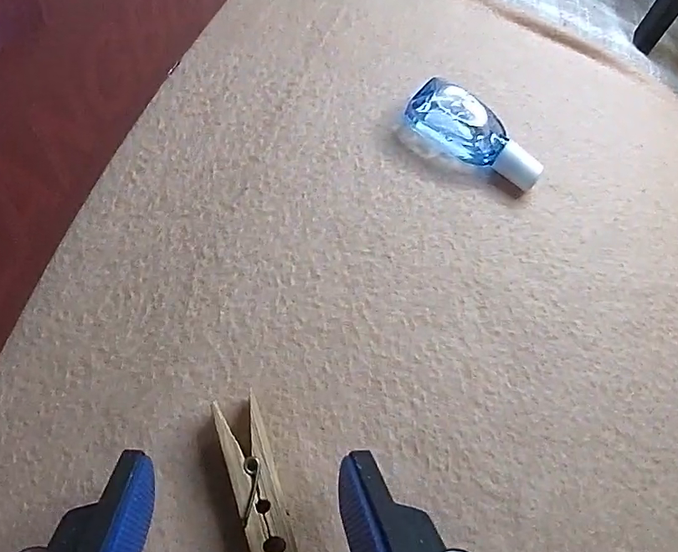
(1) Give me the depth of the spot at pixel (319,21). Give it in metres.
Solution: 0.224
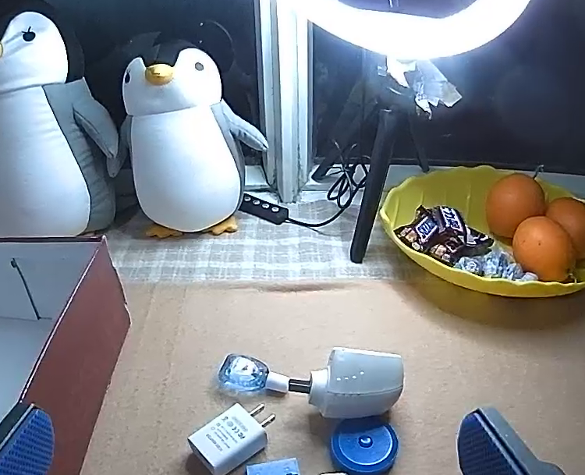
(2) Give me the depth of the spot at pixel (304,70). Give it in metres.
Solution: 0.521
